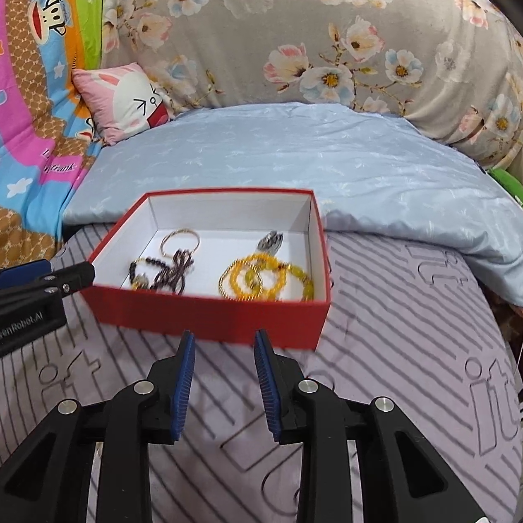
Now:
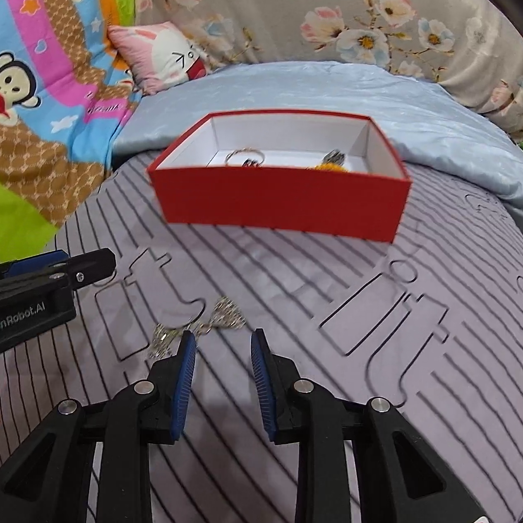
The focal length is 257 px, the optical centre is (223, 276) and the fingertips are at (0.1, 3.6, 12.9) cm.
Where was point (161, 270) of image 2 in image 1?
[93, 376]
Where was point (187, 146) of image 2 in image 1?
[123, 234]
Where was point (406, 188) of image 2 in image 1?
[326, 310]
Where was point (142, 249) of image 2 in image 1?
[78, 350]
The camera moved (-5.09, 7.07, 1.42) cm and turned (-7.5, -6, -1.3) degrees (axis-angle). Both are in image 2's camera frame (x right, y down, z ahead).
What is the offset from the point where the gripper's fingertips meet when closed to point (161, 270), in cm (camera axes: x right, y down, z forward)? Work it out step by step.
Same point in image 1: (93, 376)
Lens distortion: too large to triangulate
Depth by eye ≈ 22.1 cm
Right of the camera = (x - centre x) · depth / focal length = (161 - 223) · 22.1 / 257 = -5.3 cm
Down from the camera = (y - centre y) · depth / focal length = (270 - 276) · 22.1 / 257 = -0.5 cm
From the fingertips = (right, down, depth) - fingertips = (-5.3, -0.5, 22.1) - (0.1, 3.6, 12.9) = (-5.4, -4.1, 9.2) cm
Between the fingers? no
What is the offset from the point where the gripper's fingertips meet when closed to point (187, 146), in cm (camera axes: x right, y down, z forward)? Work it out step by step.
Same point in image 1: (123, 234)
Lens distortion: too large to triangulate
Depth by eye ≈ 28.0 cm
Right of the camera ≈ -4.3 cm
Down from the camera ≈ -15.7 cm
From the fingertips = (right, down, depth) - fingertips = (-4.3, -15.7, 28.0) - (0.1, 3.6, 12.9) = (-4.4, -19.3, 15.1) cm
Between the fingers? no
